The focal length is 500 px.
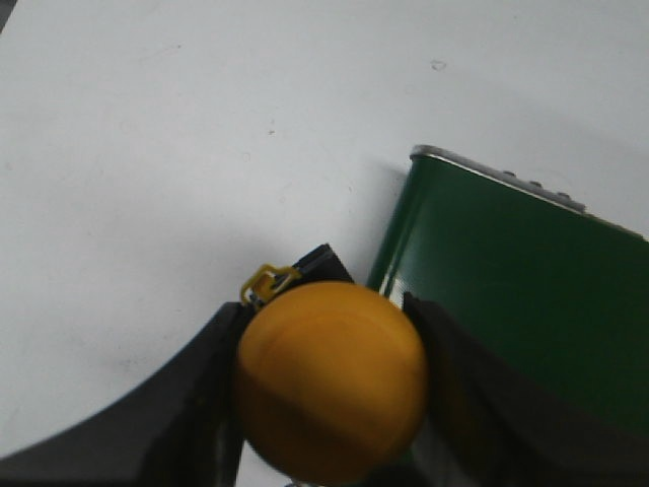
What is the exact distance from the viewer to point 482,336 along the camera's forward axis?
22.2 centimetres

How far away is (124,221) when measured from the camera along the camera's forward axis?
27.6 centimetres

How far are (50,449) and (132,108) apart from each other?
0.812 ft

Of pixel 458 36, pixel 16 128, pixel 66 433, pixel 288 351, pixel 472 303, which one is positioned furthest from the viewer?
pixel 458 36

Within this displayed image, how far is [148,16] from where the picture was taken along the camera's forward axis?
28.6 centimetres

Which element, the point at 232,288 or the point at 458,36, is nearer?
the point at 232,288

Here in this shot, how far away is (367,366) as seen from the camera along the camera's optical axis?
3.80 inches

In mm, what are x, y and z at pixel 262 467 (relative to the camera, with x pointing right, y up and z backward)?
(-35, -135, -275)

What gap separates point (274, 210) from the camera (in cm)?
28.4

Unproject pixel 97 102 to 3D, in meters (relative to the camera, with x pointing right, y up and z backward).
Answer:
(-0.127, 0.066, -0.279)

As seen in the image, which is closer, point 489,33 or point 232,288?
point 232,288

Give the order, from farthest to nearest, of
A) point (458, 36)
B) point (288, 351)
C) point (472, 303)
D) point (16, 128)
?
point (458, 36)
point (16, 128)
point (472, 303)
point (288, 351)

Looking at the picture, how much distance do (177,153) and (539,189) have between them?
0.19 m

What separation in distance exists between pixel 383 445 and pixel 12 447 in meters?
0.25

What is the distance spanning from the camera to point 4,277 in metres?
0.27

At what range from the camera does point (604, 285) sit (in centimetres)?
22.9

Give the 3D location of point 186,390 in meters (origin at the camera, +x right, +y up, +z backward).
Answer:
(-0.022, -0.027, -0.080)

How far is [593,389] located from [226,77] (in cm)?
24.5

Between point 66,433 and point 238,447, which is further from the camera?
point 238,447

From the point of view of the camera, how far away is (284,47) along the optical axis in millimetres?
291

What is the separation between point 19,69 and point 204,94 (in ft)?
0.33

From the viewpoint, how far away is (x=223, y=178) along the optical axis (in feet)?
0.93
